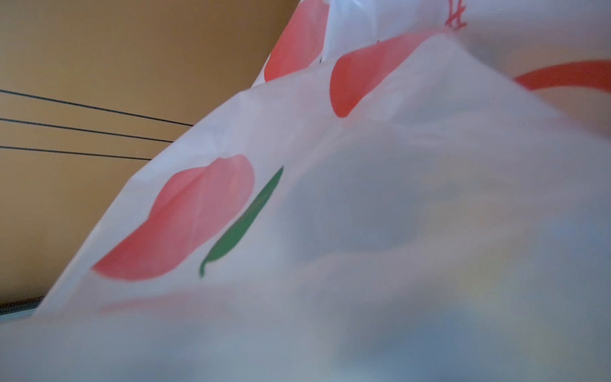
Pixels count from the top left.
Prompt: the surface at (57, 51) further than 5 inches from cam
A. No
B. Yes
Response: B

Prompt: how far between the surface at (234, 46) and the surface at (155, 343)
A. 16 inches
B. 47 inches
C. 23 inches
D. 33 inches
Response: A

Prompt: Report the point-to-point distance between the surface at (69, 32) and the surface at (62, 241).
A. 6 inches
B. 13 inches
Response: B

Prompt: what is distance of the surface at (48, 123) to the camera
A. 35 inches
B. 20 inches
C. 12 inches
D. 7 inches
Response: C

